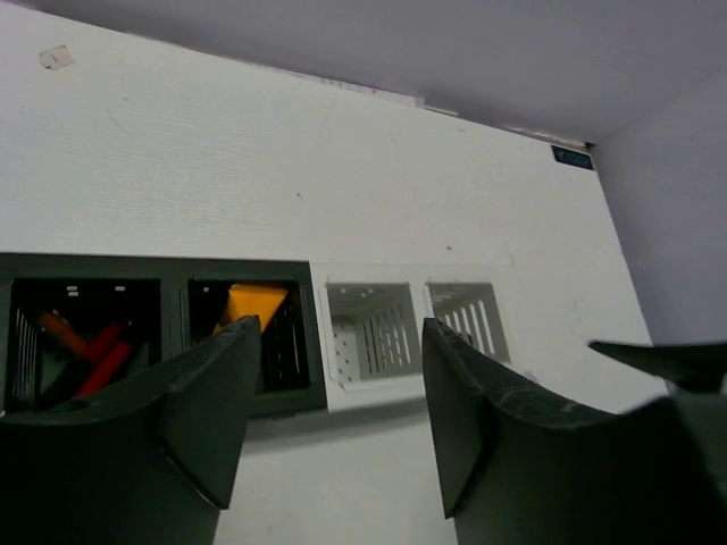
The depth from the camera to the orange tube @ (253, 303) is 311 millimeters.
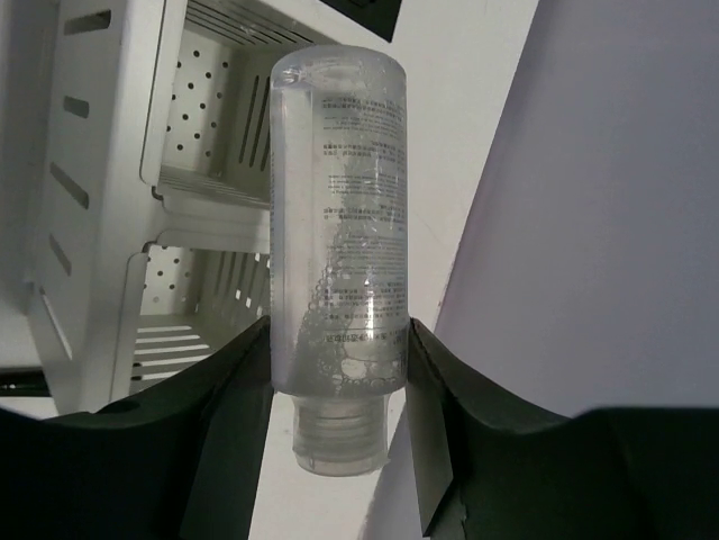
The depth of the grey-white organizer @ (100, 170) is 146 millimeters.
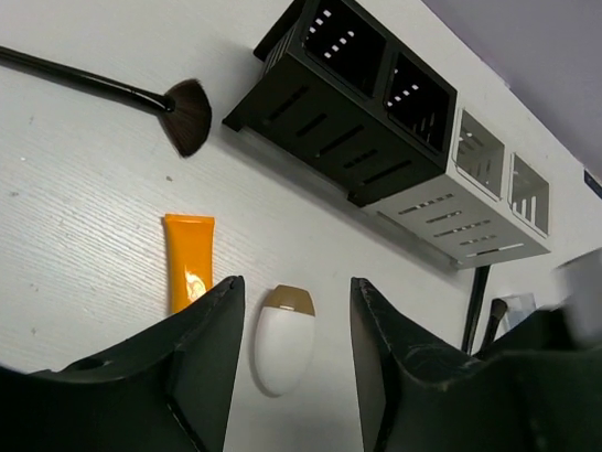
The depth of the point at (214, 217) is 416 millimeters.
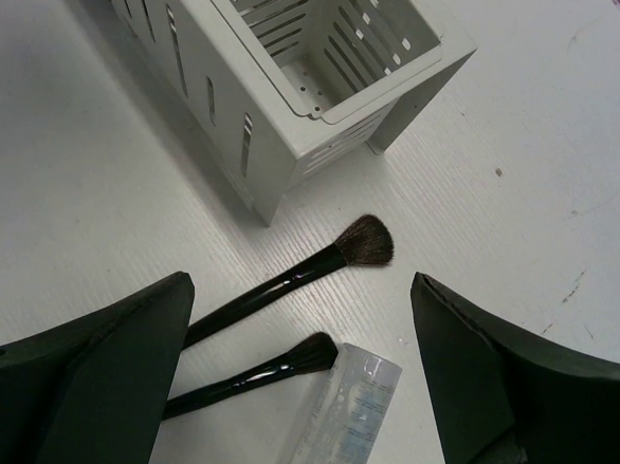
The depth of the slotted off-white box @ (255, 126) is 182 millimeters.
